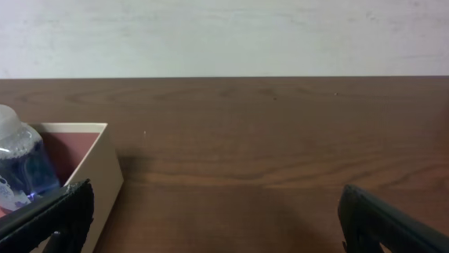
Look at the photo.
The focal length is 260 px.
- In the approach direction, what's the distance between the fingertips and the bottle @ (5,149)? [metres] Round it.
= 0.12
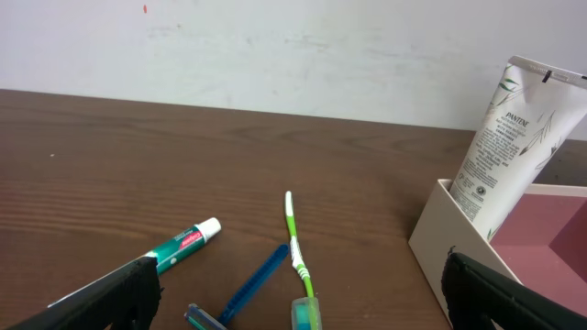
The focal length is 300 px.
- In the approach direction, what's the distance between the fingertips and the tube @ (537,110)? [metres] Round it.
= 0.14
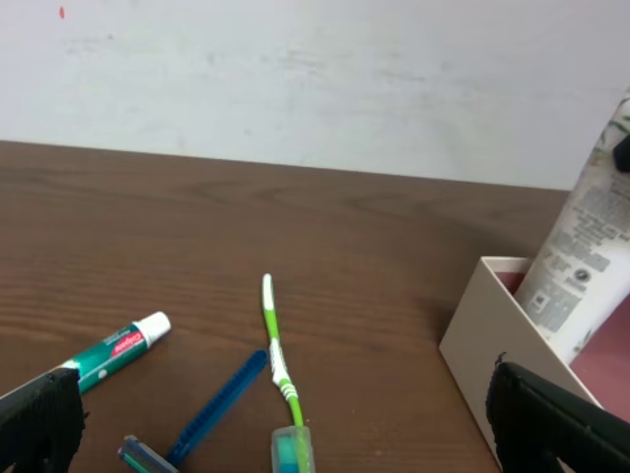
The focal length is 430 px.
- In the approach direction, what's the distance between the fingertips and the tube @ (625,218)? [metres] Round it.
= 0.12
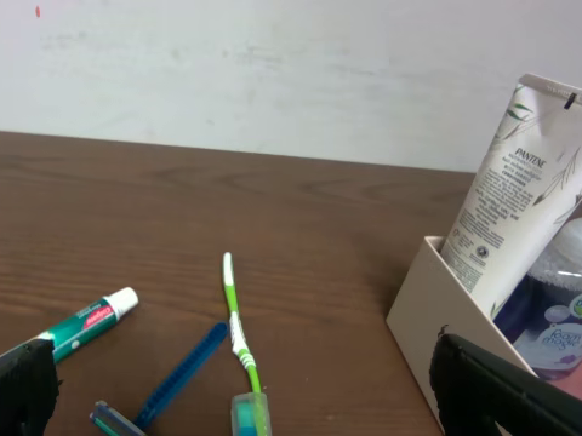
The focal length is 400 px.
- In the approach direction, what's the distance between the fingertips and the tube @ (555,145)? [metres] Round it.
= 0.14
